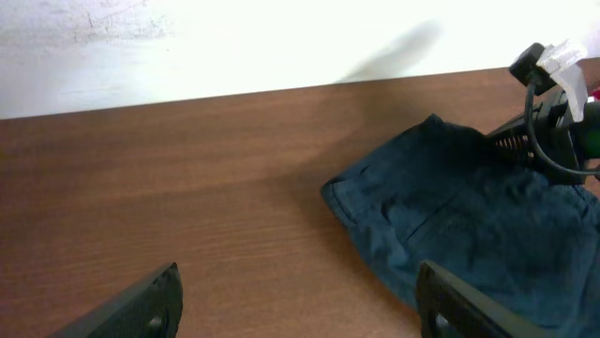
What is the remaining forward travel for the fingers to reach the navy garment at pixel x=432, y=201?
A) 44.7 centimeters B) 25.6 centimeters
B
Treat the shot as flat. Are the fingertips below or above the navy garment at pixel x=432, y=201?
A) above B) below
B
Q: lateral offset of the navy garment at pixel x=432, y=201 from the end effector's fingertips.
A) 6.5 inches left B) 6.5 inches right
B
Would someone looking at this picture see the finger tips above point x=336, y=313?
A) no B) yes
B
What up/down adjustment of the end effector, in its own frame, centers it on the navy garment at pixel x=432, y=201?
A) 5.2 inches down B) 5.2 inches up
A
